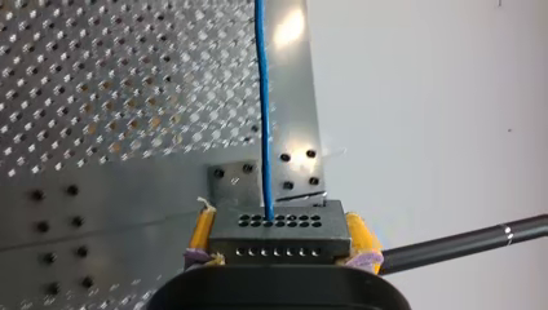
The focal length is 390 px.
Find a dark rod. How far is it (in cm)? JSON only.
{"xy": [467, 240], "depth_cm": 50.6}
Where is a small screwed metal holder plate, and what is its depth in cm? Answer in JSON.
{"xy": [229, 178], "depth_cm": 40.3}
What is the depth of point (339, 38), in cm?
44.1
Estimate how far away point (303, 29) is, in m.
0.418
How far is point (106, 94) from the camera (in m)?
0.378
